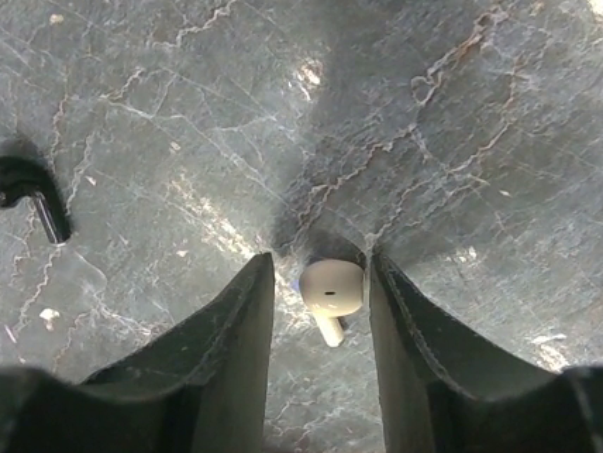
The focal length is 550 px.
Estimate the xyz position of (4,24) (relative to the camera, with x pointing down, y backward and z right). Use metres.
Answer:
(-0.051, -0.139, -0.075)

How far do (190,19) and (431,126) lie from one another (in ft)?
0.201

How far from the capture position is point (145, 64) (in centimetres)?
13.5

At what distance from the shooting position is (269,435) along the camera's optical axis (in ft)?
0.665

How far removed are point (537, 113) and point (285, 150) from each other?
0.060m

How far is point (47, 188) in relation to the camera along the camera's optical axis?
16.2 cm

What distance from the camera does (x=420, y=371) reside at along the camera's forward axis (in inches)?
2.96

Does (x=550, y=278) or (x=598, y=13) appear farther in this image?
(x=550, y=278)

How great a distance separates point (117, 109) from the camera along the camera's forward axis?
0.474ft

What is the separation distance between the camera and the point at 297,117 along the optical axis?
133 mm

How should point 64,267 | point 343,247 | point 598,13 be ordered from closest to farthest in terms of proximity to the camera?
point 598,13
point 343,247
point 64,267

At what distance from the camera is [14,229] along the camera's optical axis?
17.8 cm

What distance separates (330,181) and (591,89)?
6.4cm

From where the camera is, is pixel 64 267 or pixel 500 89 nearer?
pixel 500 89

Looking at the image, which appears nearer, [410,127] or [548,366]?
[410,127]

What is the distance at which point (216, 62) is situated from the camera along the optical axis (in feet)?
0.429

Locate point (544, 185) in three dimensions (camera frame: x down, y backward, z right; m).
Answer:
(-0.010, -0.127, 0.058)

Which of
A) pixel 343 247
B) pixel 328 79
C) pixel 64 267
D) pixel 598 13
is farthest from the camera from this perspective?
pixel 64 267

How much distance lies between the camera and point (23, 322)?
202mm

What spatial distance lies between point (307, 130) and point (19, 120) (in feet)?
0.271

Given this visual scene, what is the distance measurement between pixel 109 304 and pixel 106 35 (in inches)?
3.53

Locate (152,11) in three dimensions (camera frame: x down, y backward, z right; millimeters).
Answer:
(-50, -128, -35)
